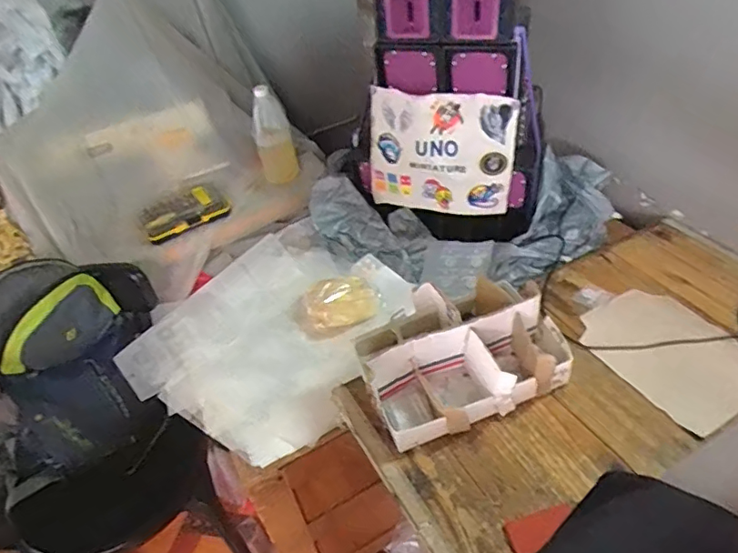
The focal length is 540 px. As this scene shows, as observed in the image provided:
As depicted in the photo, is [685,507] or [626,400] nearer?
[685,507]

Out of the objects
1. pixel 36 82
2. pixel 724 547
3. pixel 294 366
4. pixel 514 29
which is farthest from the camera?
pixel 36 82

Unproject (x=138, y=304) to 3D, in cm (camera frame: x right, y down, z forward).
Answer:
(-51.3, 6.2, 120.6)

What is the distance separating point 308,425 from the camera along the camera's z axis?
0.939 meters

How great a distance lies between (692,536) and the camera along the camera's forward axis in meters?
0.535

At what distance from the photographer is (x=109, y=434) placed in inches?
42.80

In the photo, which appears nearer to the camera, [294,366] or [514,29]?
[514,29]

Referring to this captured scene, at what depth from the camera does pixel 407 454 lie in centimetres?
80.8

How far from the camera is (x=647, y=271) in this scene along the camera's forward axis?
1.049 metres

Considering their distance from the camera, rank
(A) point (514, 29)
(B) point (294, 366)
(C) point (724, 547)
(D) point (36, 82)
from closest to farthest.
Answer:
(C) point (724, 547) → (A) point (514, 29) → (B) point (294, 366) → (D) point (36, 82)

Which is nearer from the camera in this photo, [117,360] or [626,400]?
[626,400]

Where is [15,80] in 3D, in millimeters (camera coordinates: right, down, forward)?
(-748, -414, 1144)

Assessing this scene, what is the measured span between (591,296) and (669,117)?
0.580 meters

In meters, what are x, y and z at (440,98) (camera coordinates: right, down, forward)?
(0.131, -0.325, 0.989)

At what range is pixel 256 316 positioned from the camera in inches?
43.74

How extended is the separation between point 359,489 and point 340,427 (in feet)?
0.707

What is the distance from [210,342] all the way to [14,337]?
336 millimetres

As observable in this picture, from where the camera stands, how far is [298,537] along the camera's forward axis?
1083mm

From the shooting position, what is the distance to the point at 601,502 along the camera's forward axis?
60.0 cm

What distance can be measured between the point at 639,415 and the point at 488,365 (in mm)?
235

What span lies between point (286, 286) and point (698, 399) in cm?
75.8

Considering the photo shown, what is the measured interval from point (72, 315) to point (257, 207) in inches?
17.90

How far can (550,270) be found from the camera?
1066 mm
